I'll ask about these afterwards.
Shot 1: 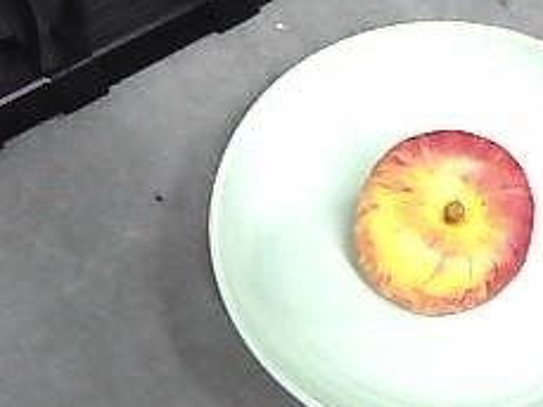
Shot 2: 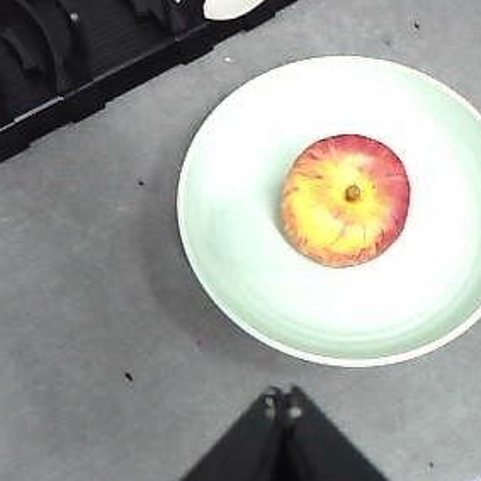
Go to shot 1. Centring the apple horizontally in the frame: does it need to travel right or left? left
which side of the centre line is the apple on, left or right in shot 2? right
